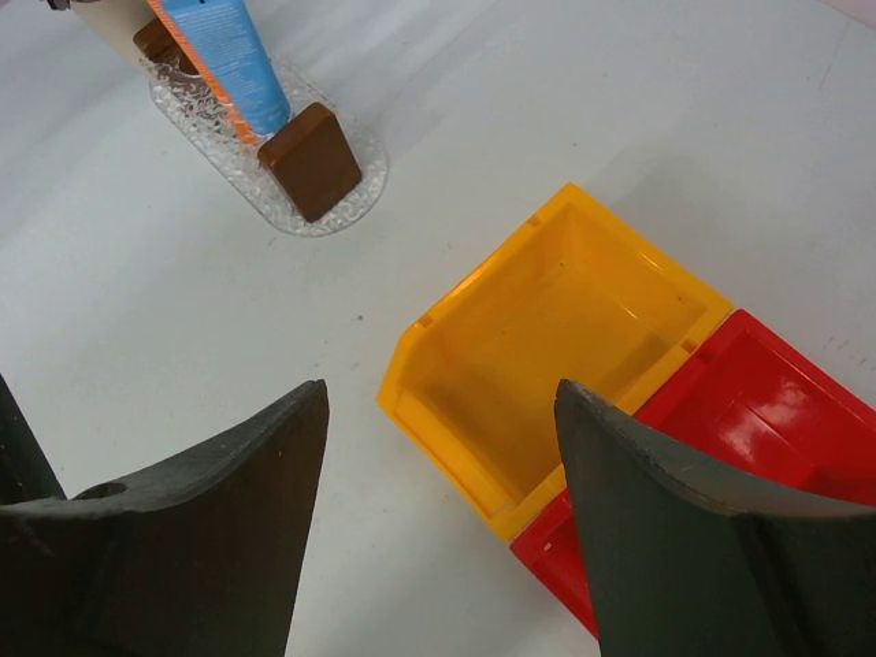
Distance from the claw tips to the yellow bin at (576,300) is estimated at 25.2 centimeters.
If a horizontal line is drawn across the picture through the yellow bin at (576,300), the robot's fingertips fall below it.
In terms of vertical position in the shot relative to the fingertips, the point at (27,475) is further down.
